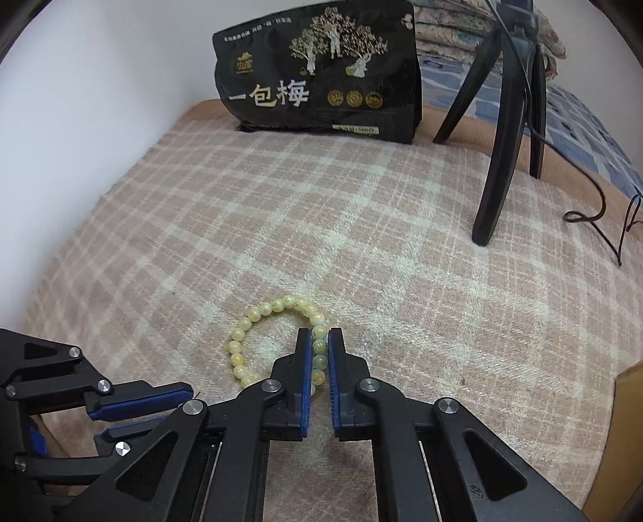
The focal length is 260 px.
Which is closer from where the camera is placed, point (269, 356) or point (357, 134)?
point (269, 356)

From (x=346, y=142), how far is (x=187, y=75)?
14.63 inches

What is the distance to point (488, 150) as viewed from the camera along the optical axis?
0.204 metres

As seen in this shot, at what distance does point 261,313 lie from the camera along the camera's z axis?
141 mm

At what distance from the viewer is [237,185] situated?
0.712 feet

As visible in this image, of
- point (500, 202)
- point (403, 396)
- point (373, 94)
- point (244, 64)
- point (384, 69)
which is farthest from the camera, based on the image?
point (244, 64)

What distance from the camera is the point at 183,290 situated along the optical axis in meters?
0.158

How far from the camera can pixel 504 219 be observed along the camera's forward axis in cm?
15.4

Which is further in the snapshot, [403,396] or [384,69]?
[384,69]

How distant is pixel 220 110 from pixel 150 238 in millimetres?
276

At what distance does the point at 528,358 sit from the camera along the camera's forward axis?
9.8cm

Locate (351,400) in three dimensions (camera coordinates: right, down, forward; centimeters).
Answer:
(1.0, 4.4, 7.2)

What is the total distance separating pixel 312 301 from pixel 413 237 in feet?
0.249

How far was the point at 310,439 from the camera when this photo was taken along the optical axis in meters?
0.099

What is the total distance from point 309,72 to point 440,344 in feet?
0.835

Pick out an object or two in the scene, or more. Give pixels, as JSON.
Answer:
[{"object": "bracelet", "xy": [246, 325]}]

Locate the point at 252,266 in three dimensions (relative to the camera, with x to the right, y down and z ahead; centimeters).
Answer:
(-4.4, 0.3, 16.1)

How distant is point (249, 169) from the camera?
0.229 meters
